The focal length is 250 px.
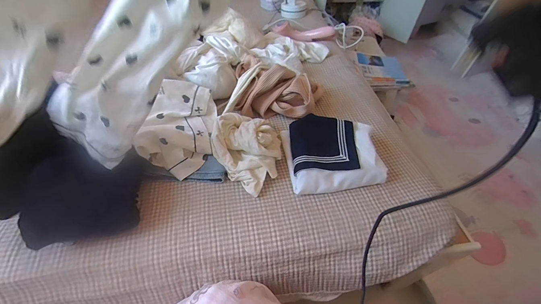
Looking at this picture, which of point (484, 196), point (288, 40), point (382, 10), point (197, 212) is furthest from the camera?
point (382, 10)

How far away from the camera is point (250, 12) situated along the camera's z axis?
124.4 cm

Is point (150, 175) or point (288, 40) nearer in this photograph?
point (150, 175)

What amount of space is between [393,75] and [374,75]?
85 millimetres

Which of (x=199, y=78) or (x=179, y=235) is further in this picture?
(x=199, y=78)

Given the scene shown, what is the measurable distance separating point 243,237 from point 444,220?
1.452ft

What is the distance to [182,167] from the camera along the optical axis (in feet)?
1.98

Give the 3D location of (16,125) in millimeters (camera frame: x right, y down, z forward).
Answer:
(-375, -40, 362)

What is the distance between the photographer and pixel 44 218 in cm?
46.8

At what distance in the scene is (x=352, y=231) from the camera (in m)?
0.53

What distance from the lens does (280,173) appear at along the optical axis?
2.078 feet

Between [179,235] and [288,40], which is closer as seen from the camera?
[179,235]

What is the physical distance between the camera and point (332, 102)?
0.82m

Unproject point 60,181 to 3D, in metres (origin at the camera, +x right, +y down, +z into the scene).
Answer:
(-0.421, 0.058, 0.491)

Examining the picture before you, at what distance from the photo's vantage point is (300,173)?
58.6cm

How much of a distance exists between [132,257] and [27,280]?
0.19 metres

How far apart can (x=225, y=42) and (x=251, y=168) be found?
17.97 inches

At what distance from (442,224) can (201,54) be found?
77.1cm

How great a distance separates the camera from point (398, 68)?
112.3cm

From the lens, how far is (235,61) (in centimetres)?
81.2

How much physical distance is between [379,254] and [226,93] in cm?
61.6

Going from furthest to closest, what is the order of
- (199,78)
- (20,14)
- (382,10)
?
(382,10)
(199,78)
(20,14)

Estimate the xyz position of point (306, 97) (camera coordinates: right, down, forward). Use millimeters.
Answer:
(109, -165, 736)
